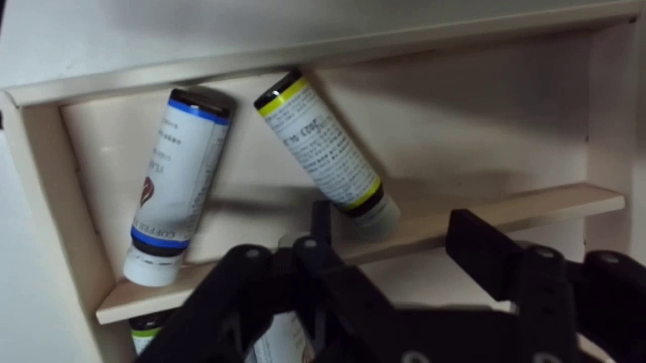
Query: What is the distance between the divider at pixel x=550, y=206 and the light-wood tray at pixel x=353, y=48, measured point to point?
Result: about 12.3 cm
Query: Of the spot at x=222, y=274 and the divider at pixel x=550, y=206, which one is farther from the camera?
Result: the divider at pixel x=550, y=206
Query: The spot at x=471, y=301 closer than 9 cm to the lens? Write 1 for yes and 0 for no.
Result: 0
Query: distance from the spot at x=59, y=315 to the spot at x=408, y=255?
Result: about 16.4 cm
